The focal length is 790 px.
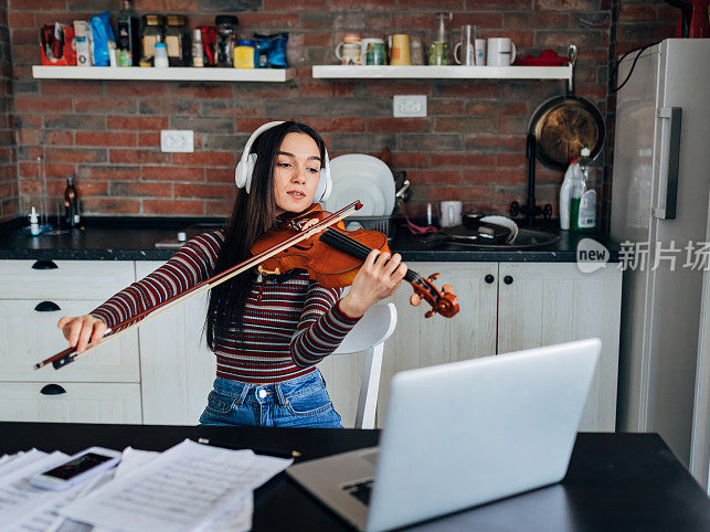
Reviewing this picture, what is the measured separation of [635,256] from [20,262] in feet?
6.71

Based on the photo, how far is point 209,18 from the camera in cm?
307

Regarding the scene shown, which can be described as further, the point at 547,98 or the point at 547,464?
the point at 547,98

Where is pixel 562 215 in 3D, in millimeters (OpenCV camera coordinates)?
(787, -190, 2959)

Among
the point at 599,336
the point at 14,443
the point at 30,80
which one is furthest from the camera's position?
the point at 30,80

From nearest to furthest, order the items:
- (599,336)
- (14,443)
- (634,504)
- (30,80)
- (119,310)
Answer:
(634,504)
(14,443)
(119,310)
(599,336)
(30,80)

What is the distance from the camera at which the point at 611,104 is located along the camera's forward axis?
3.00 meters

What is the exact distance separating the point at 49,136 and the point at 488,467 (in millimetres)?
2722

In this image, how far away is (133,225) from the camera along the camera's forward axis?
3.21 meters

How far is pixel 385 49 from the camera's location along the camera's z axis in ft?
9.79

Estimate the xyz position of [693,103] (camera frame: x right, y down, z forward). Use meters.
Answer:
(1.02, -0.49, 2.32)

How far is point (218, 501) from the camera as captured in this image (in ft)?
3.40

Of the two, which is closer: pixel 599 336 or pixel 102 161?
pixel 599 336

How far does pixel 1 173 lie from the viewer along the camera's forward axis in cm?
310

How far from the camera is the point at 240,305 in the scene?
1692 mm

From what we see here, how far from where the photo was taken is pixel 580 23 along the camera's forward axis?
296 cm

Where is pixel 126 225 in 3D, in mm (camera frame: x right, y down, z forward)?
(-923, -163, 3213)

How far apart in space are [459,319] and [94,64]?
1.66 m

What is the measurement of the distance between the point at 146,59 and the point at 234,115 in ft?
1.27

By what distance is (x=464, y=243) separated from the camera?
8.78 feet

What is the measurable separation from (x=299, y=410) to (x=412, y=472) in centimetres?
77

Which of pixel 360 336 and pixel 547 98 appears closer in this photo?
pixel 360 336

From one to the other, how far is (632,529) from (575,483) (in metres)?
0.13
